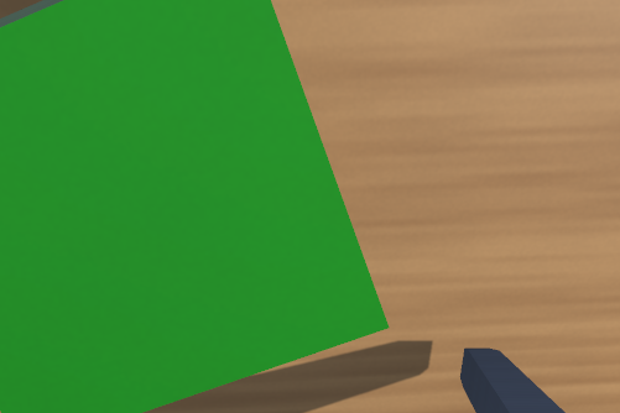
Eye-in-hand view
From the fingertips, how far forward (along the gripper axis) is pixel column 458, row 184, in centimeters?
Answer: 0.5 cm.
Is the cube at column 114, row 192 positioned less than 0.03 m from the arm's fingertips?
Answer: No.
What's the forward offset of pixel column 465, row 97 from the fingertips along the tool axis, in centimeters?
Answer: 0.5 cm.
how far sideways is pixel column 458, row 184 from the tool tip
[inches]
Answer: 1.2 in to the right.
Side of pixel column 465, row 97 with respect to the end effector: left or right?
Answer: Right.
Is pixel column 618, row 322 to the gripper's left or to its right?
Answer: Right.
